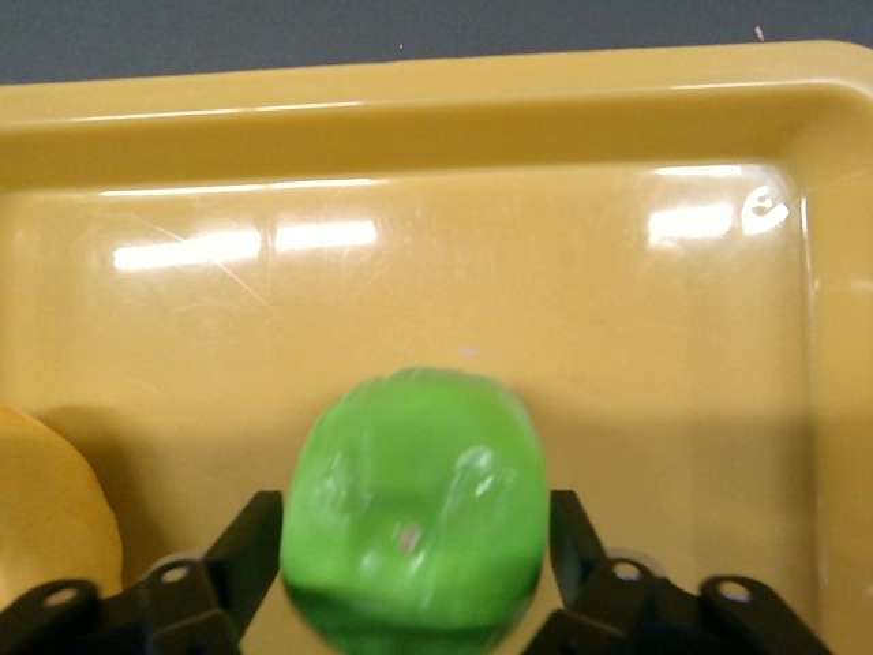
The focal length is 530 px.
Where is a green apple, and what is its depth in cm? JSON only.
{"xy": [416, 506], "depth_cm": 11.9}
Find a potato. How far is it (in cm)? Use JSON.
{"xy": [48, 519], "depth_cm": 14.1}
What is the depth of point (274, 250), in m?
0.185
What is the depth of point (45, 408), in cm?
18.8
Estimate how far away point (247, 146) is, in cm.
17.5
